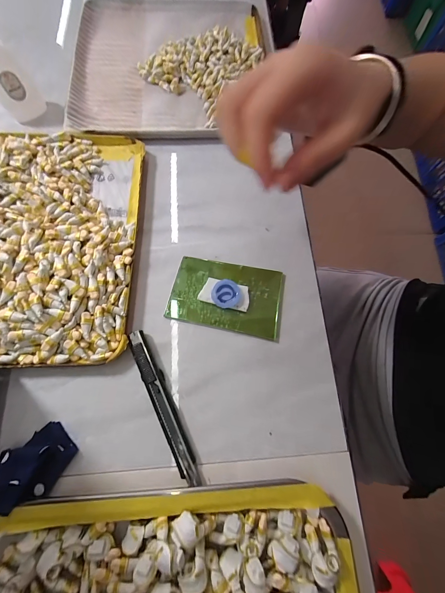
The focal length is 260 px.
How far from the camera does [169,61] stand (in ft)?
1.04

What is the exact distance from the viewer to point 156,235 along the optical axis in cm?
26.9

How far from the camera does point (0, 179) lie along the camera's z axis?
0.839 feet

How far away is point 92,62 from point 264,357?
41.9 centimetres

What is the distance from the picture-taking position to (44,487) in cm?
19.7

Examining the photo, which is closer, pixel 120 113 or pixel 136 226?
pixel 136 226

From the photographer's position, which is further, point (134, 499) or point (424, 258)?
point (424, 258)

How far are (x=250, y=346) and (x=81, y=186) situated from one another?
0.24 m

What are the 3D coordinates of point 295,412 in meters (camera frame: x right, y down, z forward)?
(0.064, 0.102, 0.227)

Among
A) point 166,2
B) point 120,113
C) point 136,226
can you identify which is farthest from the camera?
point 166,2

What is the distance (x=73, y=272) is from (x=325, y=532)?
0.906 feet

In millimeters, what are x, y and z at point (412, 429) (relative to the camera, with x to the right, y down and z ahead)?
(248, 174, 338)

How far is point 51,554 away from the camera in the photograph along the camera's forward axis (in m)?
0.17

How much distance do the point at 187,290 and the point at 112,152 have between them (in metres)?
0.19

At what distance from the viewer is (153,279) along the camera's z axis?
0.835 ft

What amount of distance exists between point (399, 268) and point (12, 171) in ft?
4.49

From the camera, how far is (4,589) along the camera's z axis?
169 millimetres

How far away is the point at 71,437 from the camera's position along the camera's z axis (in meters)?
0.21

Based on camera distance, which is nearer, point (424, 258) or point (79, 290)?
point (79, 290)

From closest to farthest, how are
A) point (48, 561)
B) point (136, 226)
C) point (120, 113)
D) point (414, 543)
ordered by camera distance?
point (48, 561) < point (136, 226) < point (120, 113) < point (414, 543)

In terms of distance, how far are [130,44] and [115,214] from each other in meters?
0.25

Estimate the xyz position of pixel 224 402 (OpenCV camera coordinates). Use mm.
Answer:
(1, 93, 227)

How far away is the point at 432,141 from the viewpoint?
30.3 cm
